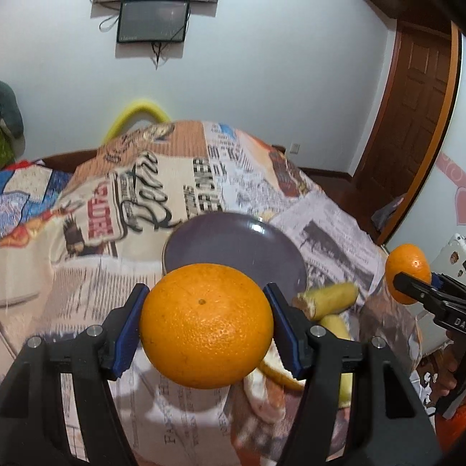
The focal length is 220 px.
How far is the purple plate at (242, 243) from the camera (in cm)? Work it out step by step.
True span ≈ 19.4 cm
Edge pixels: (170, 236), (306, 267)
Apparent span = √((306 - 170)² + (267 - 236)²) = 139 px
Depth = focal length · true span / apparent span = 220 · 19.4 / 139 = 30.7 cm
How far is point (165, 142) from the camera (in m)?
0.545
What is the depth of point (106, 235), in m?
0.289
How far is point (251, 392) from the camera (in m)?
0.155
